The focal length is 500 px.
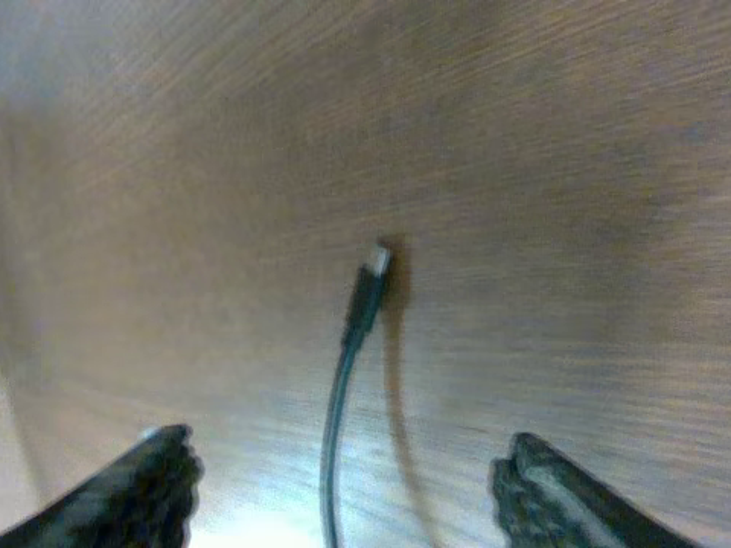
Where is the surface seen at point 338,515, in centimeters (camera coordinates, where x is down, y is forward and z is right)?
(9.4, 19.2, -1.1)

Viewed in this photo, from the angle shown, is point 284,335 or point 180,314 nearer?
point 284,335

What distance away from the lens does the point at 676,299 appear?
98 millimetres

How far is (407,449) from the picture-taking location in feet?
0.519

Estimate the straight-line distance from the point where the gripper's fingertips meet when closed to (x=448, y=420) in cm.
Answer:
5.7

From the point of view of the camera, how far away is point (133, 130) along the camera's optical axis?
24.6 centimetres

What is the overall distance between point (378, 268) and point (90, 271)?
27.1 centimetres

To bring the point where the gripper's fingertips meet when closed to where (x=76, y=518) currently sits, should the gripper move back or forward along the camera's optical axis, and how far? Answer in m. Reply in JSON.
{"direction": "back", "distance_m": 0.036}

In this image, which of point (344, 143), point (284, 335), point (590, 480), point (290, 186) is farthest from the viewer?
point (284, 335)

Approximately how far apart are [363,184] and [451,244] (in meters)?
0.034

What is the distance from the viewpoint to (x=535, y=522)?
81 millimetres

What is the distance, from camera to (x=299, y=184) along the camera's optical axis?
6.58 inches

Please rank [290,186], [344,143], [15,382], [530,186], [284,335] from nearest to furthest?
[530,186]
[344,143]
[290,186]
[284,335]
[15,382]

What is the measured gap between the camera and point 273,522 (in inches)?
9.03

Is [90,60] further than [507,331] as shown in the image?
Yes

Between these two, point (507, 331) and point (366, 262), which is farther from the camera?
point (366, 262)

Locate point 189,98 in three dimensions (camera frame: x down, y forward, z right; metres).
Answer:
(-0.074, 0.204, -0.074)

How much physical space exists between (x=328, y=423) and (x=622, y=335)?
0.110 meters

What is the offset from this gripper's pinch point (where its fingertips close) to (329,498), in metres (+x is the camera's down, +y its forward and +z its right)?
(0.052, 0.095, -0.011)

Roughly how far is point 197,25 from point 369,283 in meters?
0.127

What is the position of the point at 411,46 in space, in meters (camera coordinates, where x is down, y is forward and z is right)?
(-0.058, 0.126, 0.012)

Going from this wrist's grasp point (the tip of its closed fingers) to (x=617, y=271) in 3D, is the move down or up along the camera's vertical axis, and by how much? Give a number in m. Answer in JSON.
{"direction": "up", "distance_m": 0.035}

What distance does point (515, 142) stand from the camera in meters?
0.113

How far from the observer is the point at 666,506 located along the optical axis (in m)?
0.107

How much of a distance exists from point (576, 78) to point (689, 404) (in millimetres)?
70

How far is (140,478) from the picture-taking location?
72 millimetres

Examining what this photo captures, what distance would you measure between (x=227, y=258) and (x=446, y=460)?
0.121 meters
